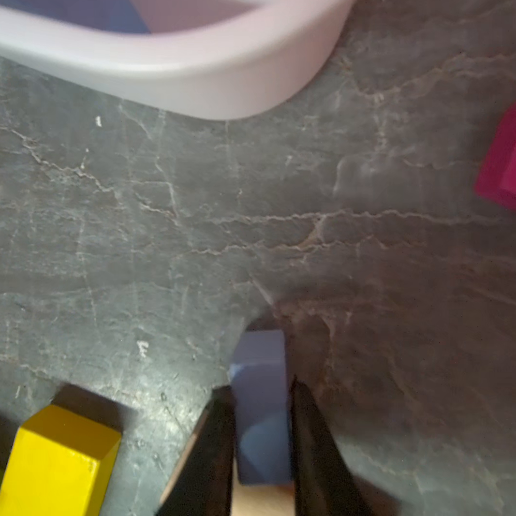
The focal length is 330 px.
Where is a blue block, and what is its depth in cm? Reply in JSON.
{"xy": [259, 360], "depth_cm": 8.8}
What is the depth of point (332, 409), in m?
0.11
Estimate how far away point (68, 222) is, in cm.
12.2
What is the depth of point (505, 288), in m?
0.11
